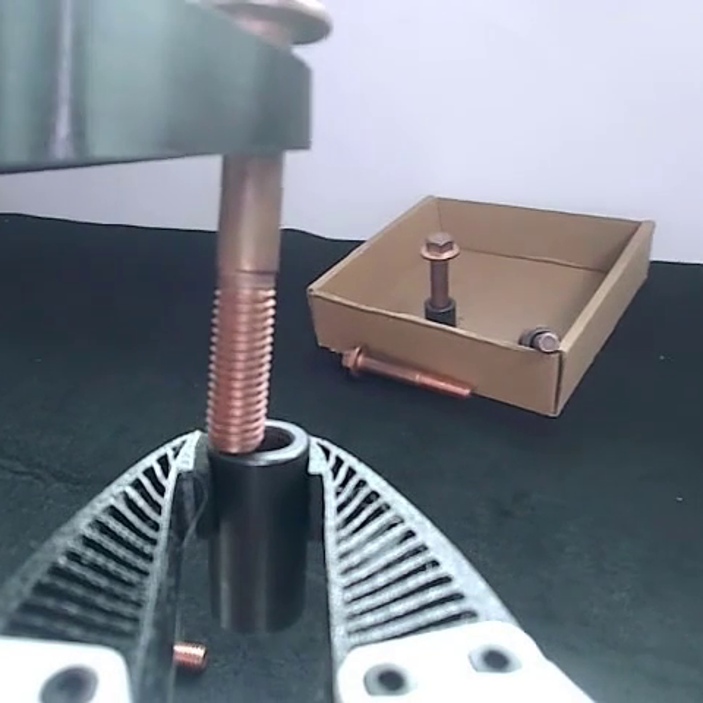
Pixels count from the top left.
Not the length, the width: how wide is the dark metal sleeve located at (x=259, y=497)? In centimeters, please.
approx. 1.8 centimeters

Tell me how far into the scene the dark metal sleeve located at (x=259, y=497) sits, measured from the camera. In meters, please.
approx. 0.122 meters

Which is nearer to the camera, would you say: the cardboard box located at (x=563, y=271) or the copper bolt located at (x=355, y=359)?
the copper bolt

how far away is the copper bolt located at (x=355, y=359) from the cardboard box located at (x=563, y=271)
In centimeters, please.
approx. 19.0 centimeters

